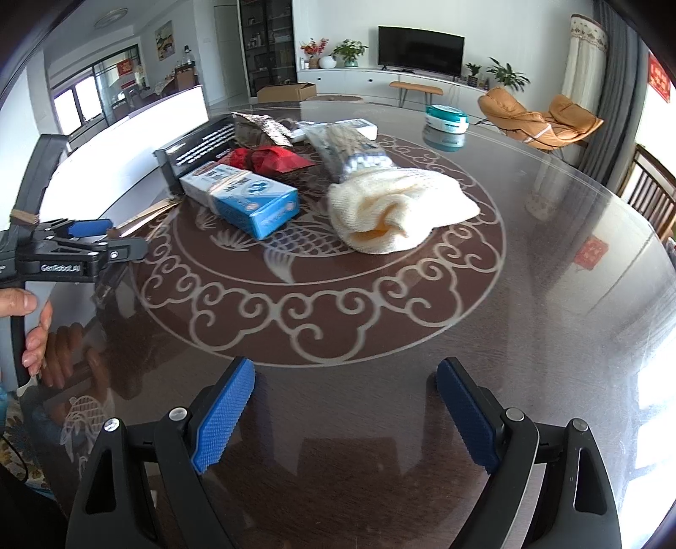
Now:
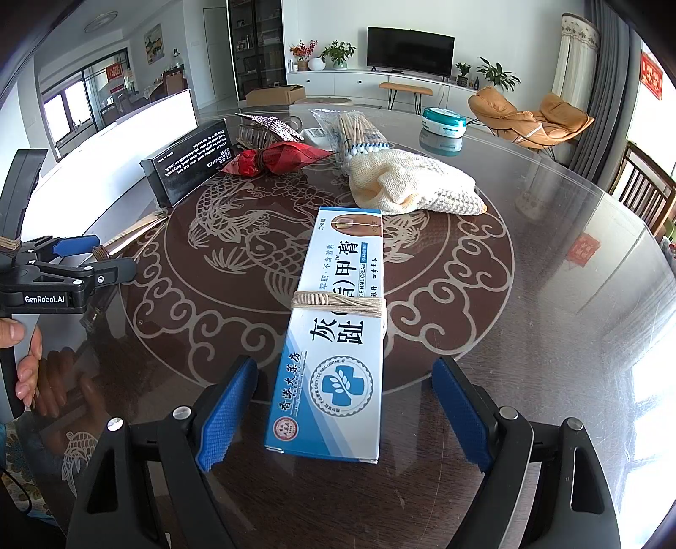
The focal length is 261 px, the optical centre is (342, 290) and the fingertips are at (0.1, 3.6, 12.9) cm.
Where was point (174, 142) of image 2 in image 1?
[185, 134]
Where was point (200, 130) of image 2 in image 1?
[210, 123]
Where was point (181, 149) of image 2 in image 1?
[192, 141]
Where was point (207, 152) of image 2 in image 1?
[216, 144]
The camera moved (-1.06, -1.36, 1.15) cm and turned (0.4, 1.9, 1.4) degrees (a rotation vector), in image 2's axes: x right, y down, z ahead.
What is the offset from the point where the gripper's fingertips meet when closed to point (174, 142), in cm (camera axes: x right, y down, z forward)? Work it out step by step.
Same point in image 1: (185, 134)
Lens distortion: too large to triangulate
Estimated depth ≈ 19.1 cm
Right of the camera ≈ -17.0 cm
Down from the camera ≈ -15.0 cm
Offset = (right, down, depth) − fingertips = (-17.0, -15.0, 19.1) − (0.1, 3.6, 12.9) = (-17.1, -18.6, 6.2) cm
Is that point where the fingertips would close? no
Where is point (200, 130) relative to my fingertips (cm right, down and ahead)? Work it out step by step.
Same point in image 1: (210, 123)
Lens distortion: too large to triangulate
Estimated depth ≈ 20.3 cm
Right of the camera ≈ -14.7 cm
Down from the camera ≈ -16.6 cm
Offset = (right, down, depth) − fingertips = (-14.7, -16.6, 20.3) − (0.1, 3.6, 12.9) = (-14.8, -20.2, 7.4) cm
Is that point where the fingertips would close? no
